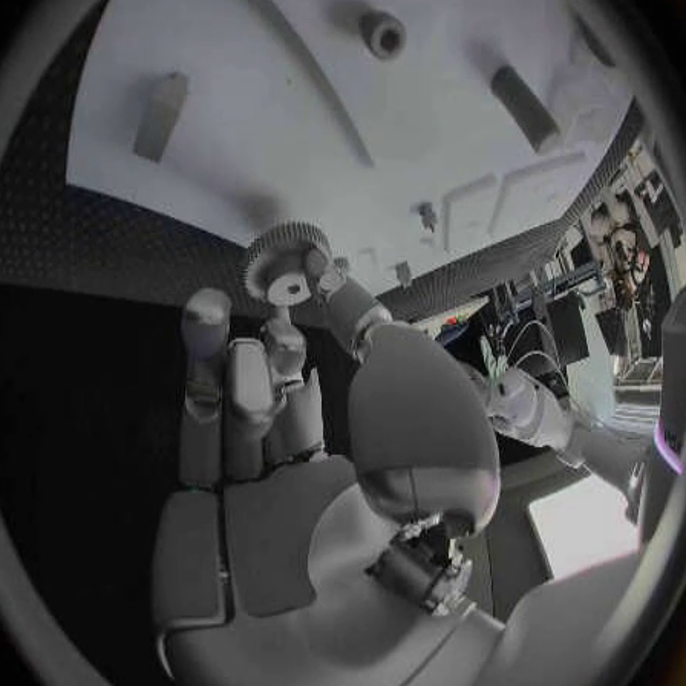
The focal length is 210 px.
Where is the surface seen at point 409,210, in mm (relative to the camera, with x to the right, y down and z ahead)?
(60, -94, 164)

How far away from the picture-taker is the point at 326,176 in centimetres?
11.4

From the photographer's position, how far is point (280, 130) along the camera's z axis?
0.077 metres

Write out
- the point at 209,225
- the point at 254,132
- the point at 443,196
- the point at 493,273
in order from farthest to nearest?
the point at 493,273
the point at 443,196
the point at 209,225
the point at 254,132

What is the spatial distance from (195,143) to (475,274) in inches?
19.77

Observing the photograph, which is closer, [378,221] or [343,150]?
[343,150]

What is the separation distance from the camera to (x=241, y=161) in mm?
85

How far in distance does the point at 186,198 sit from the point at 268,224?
0.204ft

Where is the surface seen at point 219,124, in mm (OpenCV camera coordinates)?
(-55, -81, 62)

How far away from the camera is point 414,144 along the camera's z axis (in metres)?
0.094

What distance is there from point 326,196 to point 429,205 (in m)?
0.093

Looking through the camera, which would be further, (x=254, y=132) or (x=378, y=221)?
(x=378, y=221)

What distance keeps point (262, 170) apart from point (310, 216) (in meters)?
0.053

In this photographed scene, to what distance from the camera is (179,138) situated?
58mm

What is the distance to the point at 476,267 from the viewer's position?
1.171ft

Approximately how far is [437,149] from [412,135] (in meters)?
0.030

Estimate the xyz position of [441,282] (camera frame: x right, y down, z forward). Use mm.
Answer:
(209, -101, 401)

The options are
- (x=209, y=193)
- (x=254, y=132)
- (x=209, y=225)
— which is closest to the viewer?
(x=254, y=132)

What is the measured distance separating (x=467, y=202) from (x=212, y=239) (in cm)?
22.0

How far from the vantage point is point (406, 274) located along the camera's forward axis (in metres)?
0.259

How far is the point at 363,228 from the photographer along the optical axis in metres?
0.176

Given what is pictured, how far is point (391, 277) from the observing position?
0.305 m
